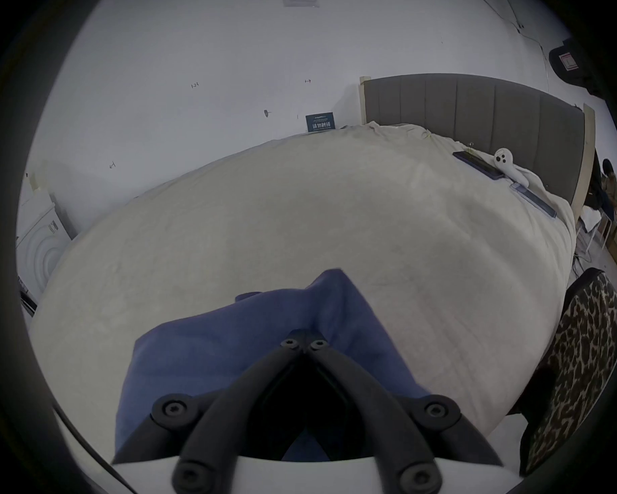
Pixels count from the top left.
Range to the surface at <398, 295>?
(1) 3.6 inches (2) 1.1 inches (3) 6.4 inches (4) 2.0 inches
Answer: 3
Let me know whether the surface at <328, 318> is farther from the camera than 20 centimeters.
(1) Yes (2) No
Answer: 2
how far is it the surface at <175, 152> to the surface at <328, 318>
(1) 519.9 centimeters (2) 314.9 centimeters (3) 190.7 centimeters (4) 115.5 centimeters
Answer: 4
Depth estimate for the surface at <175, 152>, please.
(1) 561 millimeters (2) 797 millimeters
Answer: 2
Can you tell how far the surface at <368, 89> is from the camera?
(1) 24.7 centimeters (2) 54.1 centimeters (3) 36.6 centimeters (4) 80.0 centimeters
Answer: 4
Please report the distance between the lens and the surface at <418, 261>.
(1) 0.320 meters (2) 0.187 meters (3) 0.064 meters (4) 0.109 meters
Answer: 2
